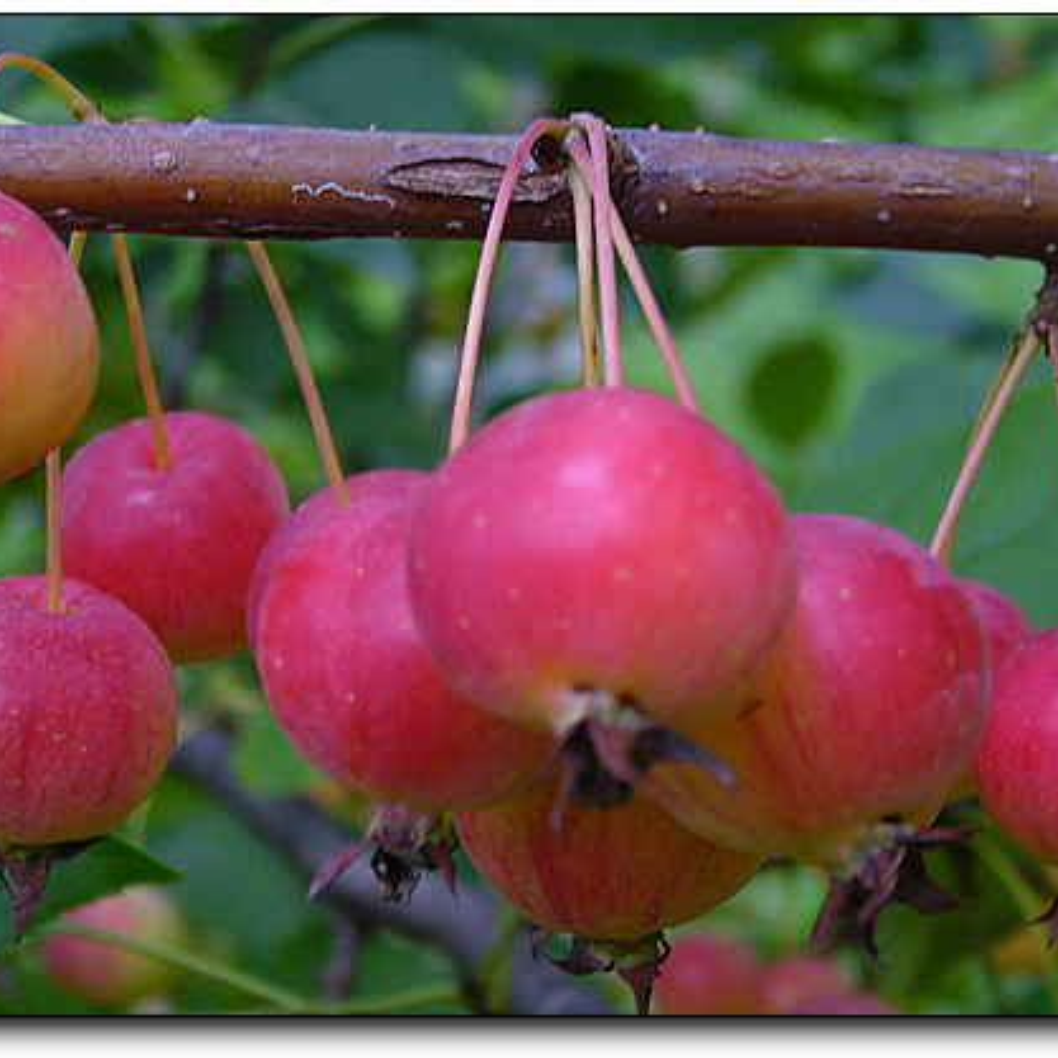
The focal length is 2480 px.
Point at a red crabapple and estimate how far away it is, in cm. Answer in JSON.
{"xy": [851, 724], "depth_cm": 20.4}
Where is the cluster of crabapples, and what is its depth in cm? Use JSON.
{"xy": [402, 622], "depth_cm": 20.6}
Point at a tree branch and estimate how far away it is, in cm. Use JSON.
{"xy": [468, 173], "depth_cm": 24.5}
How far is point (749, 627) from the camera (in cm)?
18.9
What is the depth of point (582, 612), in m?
0.19
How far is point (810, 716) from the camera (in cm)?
20.5
